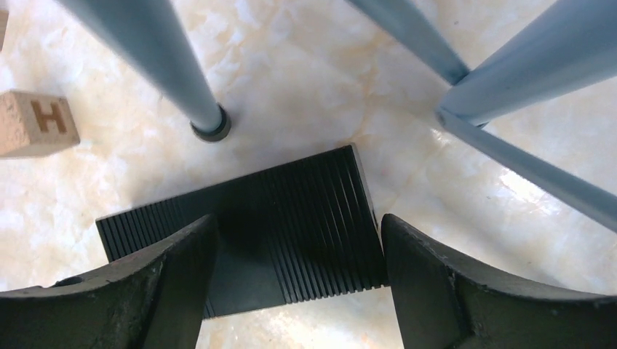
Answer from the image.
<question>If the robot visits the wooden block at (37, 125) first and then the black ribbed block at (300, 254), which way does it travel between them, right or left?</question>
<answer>right</answer>
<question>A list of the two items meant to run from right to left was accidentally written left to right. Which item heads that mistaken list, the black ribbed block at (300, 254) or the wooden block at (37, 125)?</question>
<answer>the wooden block</answer>
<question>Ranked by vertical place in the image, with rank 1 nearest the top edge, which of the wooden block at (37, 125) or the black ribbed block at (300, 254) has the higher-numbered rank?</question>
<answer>the black ribbed block</answer>
